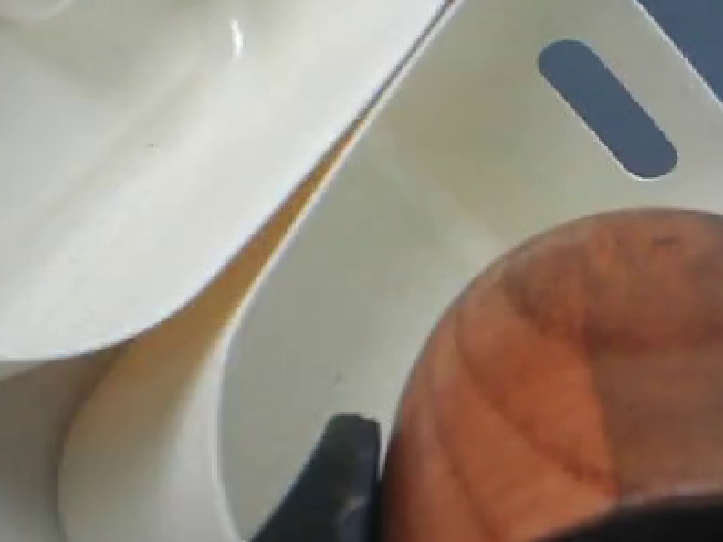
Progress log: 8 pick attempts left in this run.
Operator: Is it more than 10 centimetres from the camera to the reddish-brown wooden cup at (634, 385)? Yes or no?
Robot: no
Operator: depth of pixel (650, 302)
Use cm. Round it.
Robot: approx. 9 centimetres
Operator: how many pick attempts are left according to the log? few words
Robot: 8 pick attempts
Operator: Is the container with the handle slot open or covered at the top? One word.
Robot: Open
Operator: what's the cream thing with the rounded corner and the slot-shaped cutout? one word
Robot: bin
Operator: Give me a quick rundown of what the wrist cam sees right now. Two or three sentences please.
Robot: Two white or cream bins with rounded corners sit next to each other, and the one on the right has a slot-shaped cutout in its wall. A rounded reddish-brown object with a wood-like grain fills the lower right, close to the camera. A dark piece, likely part of the gripper, shows at the bottom edge.
